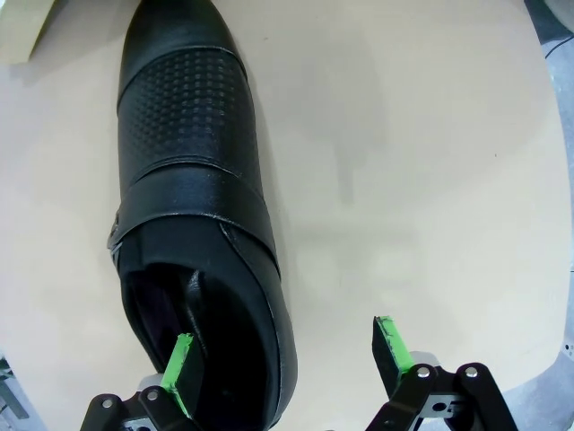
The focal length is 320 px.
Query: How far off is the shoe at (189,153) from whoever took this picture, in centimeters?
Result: The depth is 12.8 centimeters.
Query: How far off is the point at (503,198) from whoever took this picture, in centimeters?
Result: The depth is 20.1 centimeters.
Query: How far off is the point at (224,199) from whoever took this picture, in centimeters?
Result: The depth is 12.4 centimeters.
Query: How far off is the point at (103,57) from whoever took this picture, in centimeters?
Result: The depth is 19.5 centimeters.
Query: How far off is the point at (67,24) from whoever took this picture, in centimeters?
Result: The depth is 18.9 centimeters.
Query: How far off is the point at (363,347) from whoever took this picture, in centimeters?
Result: The depth is 22.5 centimeters.
